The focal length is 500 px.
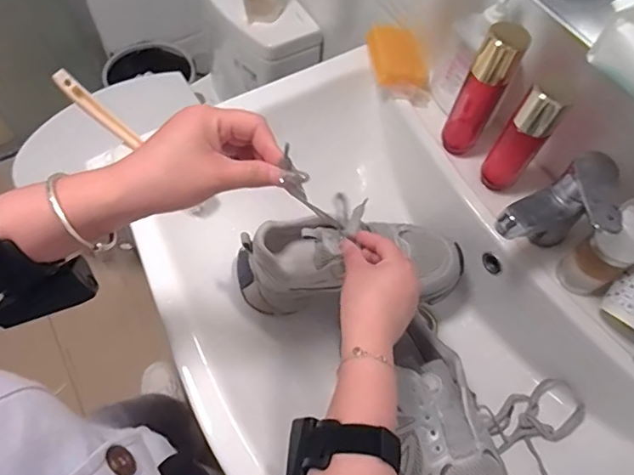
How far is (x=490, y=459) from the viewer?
1.672 ft

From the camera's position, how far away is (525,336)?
64.8cm

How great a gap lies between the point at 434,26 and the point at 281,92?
221mm

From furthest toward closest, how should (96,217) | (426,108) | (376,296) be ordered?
1. (426,108)
2. (376,296)
3. (96,217)

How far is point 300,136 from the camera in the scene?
0.699 metres

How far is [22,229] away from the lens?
1.046 ft

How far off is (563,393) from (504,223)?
0.243m

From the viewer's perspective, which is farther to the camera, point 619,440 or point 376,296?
point 619,440

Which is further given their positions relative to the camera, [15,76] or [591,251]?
[15,76]

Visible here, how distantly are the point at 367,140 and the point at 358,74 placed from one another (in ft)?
0.311

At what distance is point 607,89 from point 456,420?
0.415 metres

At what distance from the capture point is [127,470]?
0.238m

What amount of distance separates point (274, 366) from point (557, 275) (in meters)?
0.339

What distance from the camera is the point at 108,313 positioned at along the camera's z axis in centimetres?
124.2

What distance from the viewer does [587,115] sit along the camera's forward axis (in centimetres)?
60.7

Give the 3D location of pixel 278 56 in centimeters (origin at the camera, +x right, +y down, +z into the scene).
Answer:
(-7.5, -35.0, 95.8)

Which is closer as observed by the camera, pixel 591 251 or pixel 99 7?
pixel 591 251

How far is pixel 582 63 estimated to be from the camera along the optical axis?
582mm

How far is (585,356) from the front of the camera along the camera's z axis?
0.606 meters

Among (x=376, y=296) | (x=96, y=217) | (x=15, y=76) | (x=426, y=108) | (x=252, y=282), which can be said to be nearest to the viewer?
(x=96, y=217)

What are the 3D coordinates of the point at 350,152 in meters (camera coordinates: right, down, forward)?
(0.049, -0.124, 0.728)

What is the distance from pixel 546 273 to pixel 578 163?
0.131 metres

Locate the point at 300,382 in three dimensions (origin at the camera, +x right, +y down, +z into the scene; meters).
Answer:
(-0.019, 0.167, 0.578)
